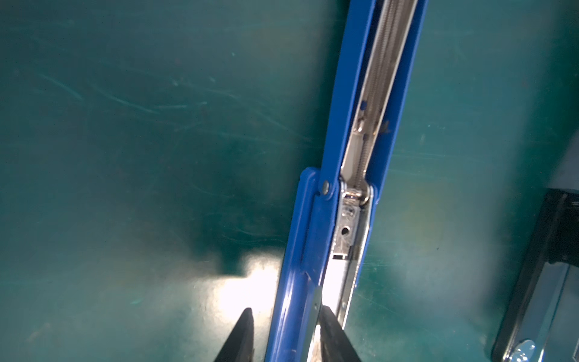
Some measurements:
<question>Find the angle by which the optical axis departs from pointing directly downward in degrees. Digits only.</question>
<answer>16</answer>
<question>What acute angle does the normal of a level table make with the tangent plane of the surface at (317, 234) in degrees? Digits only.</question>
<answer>10</answer>
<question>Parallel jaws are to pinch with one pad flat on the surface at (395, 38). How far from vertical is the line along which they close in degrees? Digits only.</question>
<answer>18</answer>
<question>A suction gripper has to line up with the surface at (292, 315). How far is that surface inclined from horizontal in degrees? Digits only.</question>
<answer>42</answer>
